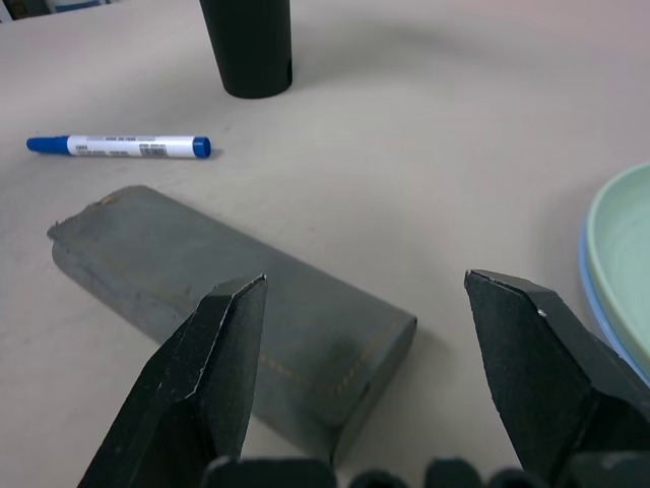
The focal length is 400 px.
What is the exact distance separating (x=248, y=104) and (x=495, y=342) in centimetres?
20.4

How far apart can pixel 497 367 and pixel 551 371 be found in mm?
17

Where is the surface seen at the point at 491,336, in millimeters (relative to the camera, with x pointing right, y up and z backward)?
(34, -18, -78)

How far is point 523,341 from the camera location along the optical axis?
6.6cm

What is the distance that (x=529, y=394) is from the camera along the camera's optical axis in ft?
0.21

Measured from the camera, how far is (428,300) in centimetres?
10.0

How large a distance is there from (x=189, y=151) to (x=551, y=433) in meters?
0.18

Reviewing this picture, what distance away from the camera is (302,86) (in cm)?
24.8

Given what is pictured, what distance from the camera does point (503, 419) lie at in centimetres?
7.2

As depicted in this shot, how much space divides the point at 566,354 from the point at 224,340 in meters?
0.05

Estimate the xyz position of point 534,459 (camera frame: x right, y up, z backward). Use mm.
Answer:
(34, -34, -63)

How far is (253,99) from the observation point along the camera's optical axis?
0.24 metres

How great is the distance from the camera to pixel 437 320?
3.67 inches

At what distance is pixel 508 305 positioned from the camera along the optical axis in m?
0.07

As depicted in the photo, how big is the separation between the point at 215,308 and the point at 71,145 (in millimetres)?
186

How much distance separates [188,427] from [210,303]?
2.1 centimetres

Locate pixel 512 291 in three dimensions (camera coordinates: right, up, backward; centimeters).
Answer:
(3.4, -0.8, -7.1)

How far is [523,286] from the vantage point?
0.07 m
